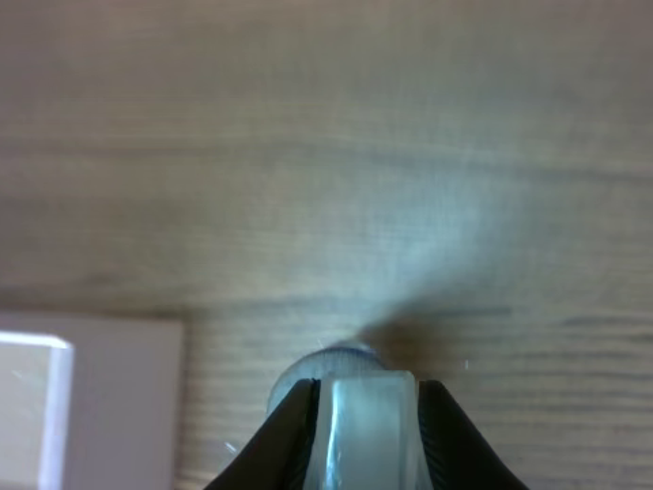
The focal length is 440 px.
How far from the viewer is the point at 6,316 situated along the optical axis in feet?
1.08

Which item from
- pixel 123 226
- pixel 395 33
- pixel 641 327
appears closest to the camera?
pixel 641 327

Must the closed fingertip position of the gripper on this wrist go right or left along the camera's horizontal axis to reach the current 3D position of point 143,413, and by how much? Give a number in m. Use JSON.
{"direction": "left", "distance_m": 0.109}

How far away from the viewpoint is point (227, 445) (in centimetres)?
28.6

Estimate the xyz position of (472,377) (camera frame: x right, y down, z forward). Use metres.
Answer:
(0.089, 0.080, 0.259)

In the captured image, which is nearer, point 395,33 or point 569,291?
point 569,291

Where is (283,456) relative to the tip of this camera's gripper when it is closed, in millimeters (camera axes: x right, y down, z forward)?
(-15, -4, -30)

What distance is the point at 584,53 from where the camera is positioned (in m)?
0.26

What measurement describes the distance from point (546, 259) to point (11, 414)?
367 millimetres

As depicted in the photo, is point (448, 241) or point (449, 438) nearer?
point (449, 438)

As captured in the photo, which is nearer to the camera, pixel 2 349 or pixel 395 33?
pixel 395 33

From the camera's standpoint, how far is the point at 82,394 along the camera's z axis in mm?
207

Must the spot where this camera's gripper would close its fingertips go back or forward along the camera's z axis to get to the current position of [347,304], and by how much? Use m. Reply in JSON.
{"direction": "forward", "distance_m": 0.185}

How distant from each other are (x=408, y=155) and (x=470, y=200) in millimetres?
49

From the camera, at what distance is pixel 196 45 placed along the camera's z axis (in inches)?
12.64

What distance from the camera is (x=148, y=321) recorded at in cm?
29.1

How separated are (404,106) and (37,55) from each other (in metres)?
0.28

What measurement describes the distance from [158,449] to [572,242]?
27.6 cm

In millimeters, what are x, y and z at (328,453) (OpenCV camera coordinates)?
(1, 36, 76)

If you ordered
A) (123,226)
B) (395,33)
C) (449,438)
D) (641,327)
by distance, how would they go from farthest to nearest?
(123,226) → (395,33) → (641,327) → (449,438)

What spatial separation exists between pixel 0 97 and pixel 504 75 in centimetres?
36.5

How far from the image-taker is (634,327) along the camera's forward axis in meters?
0.24

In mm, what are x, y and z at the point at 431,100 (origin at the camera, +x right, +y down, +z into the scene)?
(69, -94, 282)

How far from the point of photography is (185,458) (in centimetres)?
29.1

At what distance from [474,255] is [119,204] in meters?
0.24

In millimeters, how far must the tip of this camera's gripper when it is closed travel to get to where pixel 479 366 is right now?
189

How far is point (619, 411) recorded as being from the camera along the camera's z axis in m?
0.24
